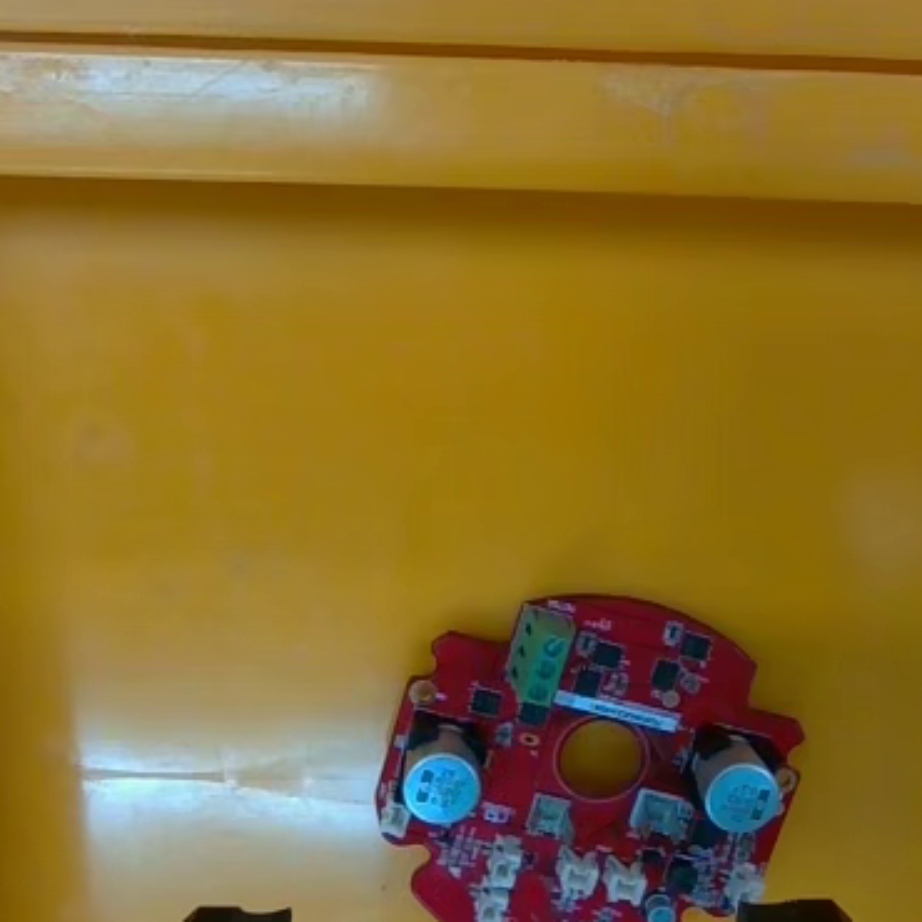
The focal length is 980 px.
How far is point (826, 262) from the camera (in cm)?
18.8
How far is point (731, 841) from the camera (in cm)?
22.1
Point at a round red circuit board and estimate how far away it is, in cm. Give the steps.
Pixel: (586, 783)
Edge pixels: (398, 719), (773, 845)
Apparent span = √((773 − 398)² + (845 − 719)²) = 396 px
Actual span ≈ 9.1 cm
Distance = focal length × actual span ÷ apparent span = 980 × 9.1 ÷ 396 = 22.5 cm
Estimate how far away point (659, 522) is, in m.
0.206
